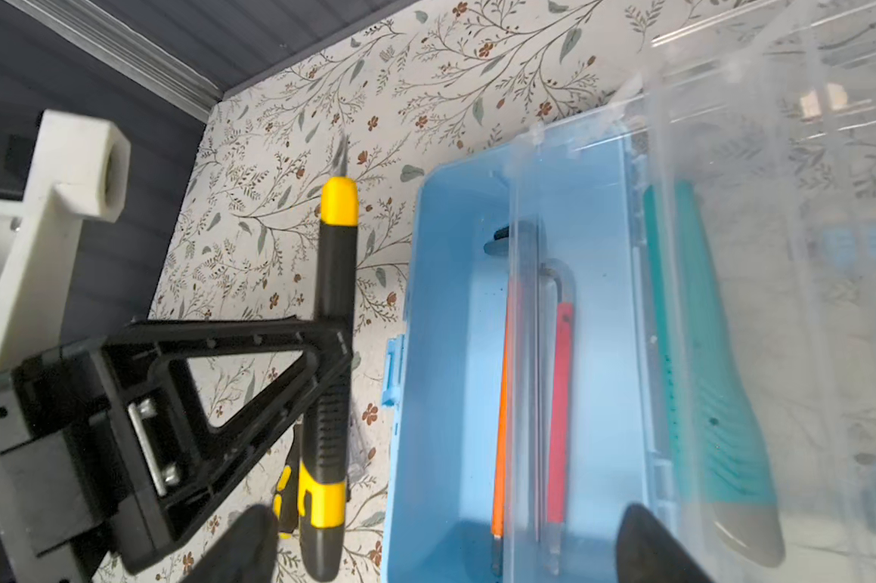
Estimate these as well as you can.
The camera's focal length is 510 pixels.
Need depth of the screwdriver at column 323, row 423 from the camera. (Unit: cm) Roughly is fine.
19
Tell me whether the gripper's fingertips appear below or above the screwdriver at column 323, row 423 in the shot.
below
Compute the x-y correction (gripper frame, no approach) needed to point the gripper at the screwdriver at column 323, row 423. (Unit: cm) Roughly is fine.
left 4, down 5
